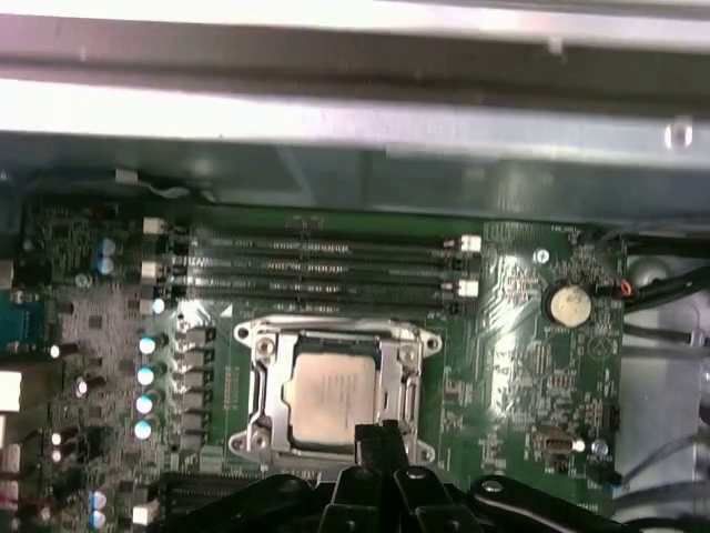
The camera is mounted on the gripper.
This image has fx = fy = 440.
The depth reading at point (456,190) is 16.6cm.
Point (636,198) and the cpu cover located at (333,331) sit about 13.8cm from each other.
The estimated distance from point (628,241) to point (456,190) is 13.0cm.
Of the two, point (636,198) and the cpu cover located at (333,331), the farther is the cpu cover located at (333,331).
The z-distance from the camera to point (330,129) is 7.0cm.
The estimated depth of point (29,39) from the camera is 6.9cm.
